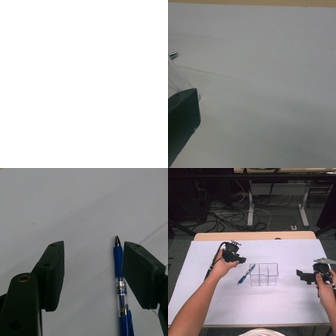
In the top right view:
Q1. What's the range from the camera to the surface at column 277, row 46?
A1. 26.3 cm

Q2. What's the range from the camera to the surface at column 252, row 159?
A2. 16.5 cm

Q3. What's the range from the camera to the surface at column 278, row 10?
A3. 33.0 cm

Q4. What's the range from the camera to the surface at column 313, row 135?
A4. 16.8 cm

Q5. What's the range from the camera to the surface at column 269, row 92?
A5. 21.1 cm

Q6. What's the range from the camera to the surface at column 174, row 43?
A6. 32.6 cm

